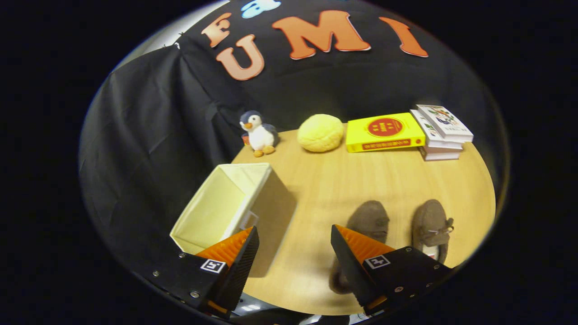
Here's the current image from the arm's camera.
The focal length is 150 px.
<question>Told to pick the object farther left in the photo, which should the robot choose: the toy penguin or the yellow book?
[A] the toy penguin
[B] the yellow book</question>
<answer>[A]</answer>
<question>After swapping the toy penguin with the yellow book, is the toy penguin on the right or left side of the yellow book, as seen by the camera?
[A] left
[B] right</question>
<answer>[B]</answer>
